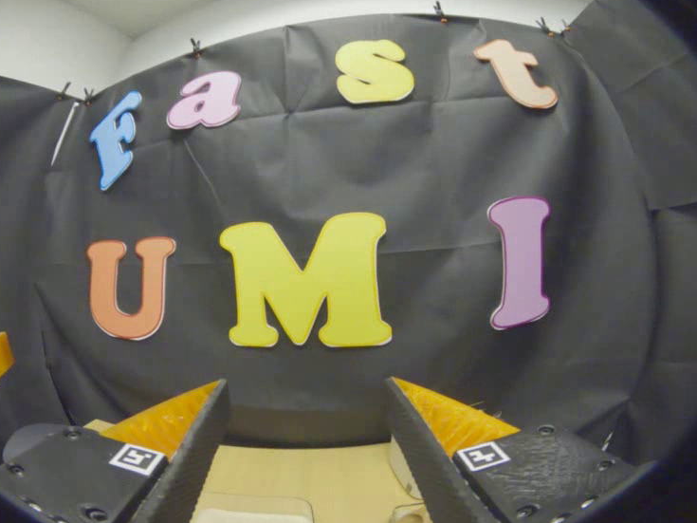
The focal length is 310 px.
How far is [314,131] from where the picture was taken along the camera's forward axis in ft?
2.24

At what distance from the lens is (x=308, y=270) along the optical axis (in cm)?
63.3

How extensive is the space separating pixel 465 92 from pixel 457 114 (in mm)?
103

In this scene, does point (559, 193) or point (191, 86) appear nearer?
point (559, 193)

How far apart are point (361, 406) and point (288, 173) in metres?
0.63

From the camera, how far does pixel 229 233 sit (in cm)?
64.6

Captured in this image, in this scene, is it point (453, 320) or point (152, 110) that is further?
point (152, 110)

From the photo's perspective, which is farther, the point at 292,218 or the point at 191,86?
the point at 191,86

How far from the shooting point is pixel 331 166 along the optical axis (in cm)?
67.1

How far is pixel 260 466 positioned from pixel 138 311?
54.0 cm

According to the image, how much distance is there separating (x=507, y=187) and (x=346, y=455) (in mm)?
842

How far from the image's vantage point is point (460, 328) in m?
0.61

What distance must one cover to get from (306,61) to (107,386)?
1250 mm

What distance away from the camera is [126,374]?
0.60 m

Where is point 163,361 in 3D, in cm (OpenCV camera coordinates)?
(-44.4, 28.7, 60.8)

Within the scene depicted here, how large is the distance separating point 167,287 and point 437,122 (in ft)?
2.71

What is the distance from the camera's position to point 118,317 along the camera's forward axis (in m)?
0.62

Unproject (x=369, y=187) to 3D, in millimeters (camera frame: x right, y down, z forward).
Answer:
(50, -187, 663)

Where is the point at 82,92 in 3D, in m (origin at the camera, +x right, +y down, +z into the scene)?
(-1.088, -0.818, 0.698)

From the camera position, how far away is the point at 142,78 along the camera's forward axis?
743 mm

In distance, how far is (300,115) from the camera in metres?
0.69
